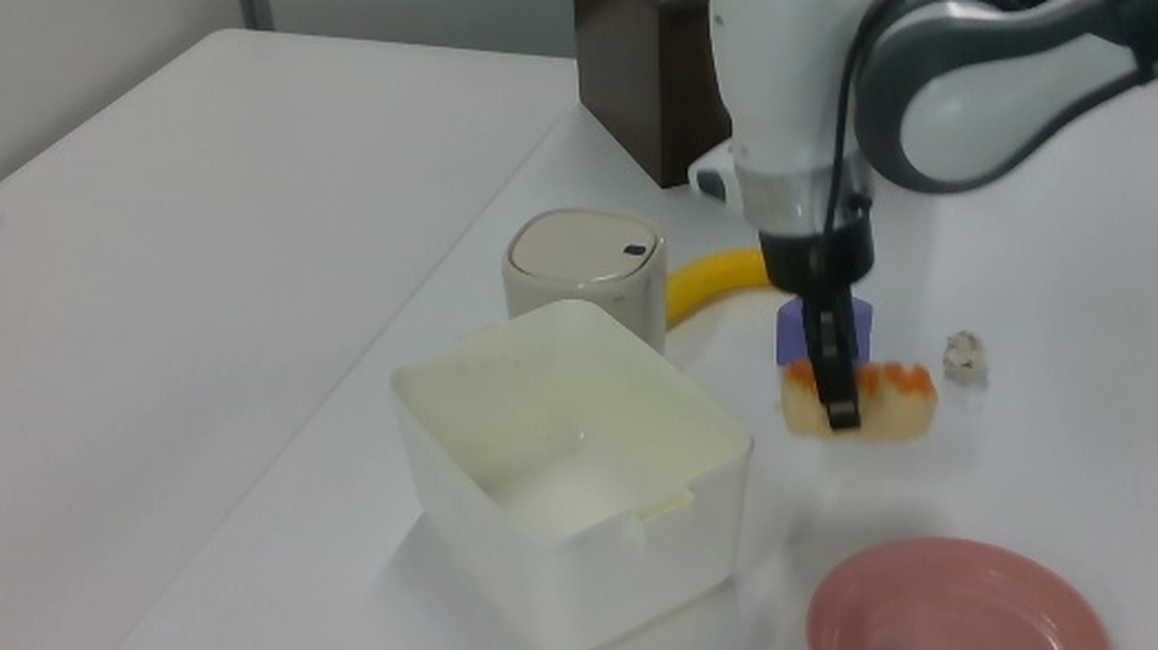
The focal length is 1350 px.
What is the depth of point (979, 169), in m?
0.740
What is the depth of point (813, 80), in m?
0.807
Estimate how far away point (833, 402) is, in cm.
93.8
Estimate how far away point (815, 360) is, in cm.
90.3
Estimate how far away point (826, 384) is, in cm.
92.2
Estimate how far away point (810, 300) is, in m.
0.911
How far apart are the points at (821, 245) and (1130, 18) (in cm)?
24.4
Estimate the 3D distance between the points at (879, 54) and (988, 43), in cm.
6.2
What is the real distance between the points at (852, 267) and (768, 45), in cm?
17.5
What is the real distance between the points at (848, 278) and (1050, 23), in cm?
23.7
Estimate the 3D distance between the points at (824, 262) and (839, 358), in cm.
6.4
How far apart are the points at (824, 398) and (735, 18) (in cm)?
27.5
